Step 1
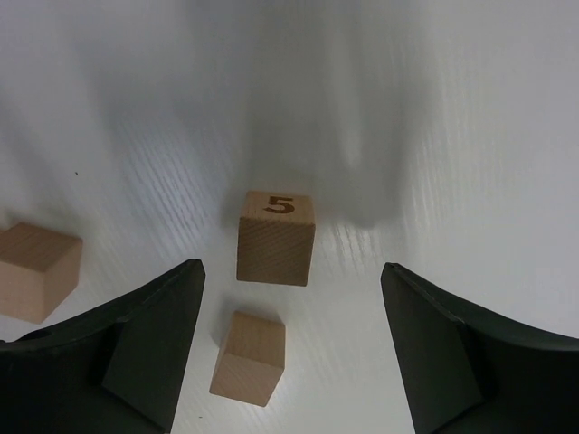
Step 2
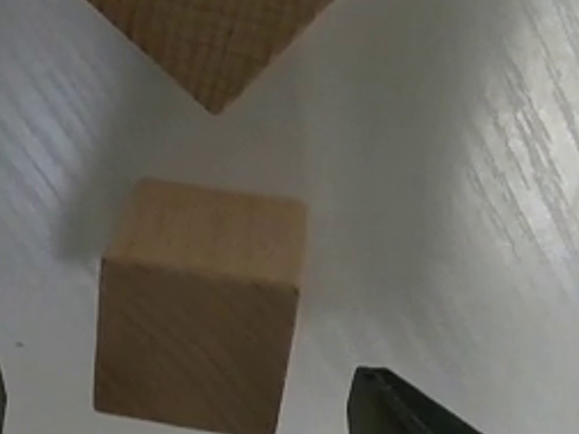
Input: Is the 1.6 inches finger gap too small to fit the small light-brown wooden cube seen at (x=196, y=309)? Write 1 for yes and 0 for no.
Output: 0
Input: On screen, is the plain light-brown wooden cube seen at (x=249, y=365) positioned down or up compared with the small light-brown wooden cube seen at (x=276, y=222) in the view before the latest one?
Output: down
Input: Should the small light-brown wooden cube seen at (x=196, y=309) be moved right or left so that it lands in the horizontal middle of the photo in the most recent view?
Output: right
